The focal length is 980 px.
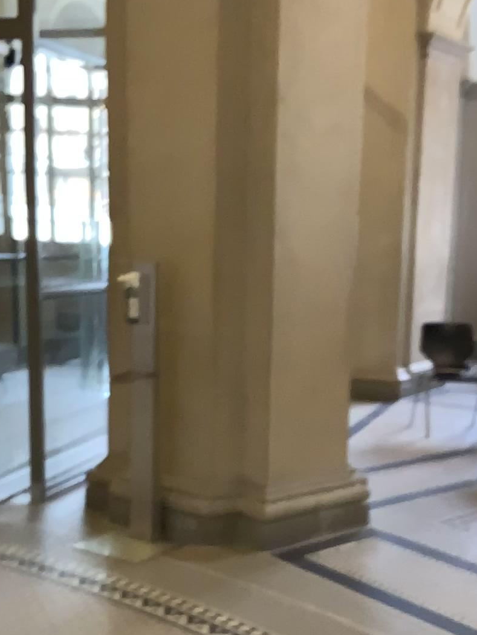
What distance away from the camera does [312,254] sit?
15.3 ft

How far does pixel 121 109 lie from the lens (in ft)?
16.0

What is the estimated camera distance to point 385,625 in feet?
12.1

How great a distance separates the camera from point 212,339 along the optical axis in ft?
15.3

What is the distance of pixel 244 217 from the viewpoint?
4.59 meters

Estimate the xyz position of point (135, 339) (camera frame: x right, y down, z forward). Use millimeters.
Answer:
(-505, 113, 4840)

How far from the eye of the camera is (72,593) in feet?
13.0

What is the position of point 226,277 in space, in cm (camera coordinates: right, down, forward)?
(-6, -19, 462)

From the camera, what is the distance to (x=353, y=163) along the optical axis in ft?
15.8

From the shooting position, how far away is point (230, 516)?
467cm

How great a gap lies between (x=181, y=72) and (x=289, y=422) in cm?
171

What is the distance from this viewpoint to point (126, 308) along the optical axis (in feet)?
16.1

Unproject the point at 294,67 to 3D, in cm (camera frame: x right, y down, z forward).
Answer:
(26, -113, 453)
